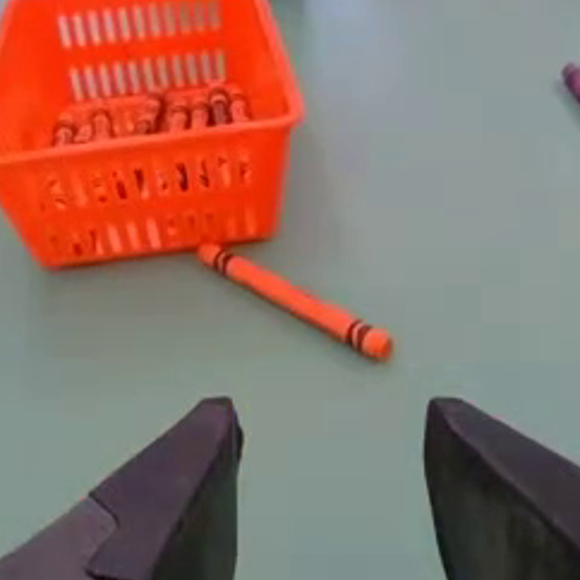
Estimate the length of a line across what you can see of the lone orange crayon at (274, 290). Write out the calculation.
Real span ≈ 9.2 cm
Opposite edges: (197, 250), (393, 352)
Span in the image = √((393 − 197)² + (352 − 250)²) = 221 px
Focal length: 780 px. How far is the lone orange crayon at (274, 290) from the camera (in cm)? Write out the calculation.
Distance from the camera = focal length × real span / span in the image = 780 × 9.2 / 221 = 32.5 cm
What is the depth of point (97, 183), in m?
0.289
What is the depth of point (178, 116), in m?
0.394
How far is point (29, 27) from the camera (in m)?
0.375
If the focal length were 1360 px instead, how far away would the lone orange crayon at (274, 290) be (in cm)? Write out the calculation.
Distance from the camera = focal length × real span / span in the image = 1360 × 9.2 / 221 = 56.6 cm
